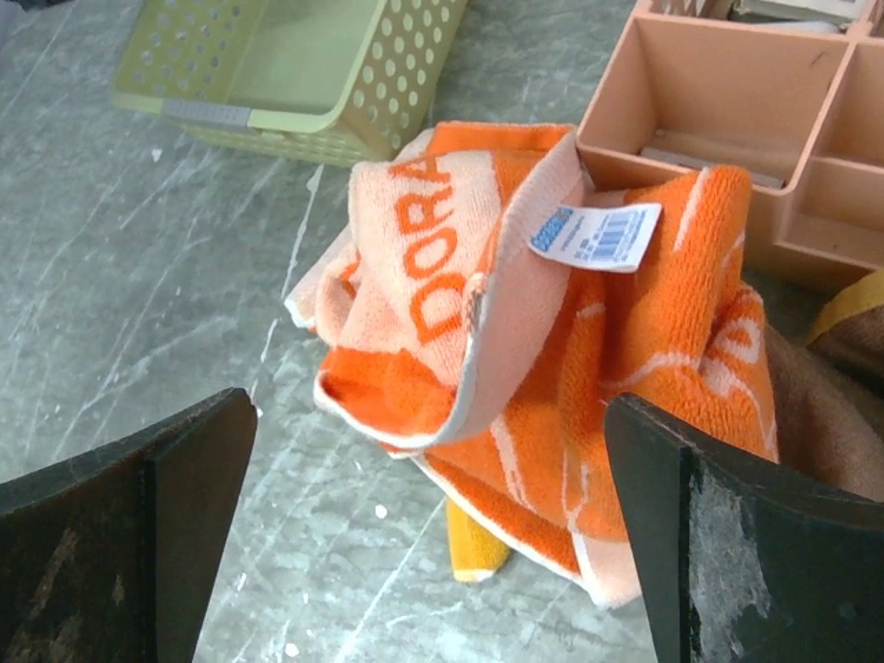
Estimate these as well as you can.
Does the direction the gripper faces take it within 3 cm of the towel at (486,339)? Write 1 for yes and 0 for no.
1

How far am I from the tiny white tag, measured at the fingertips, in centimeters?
Estimated at 8.5 cm.

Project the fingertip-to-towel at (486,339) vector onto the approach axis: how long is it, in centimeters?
I'd say 3.0 cm.

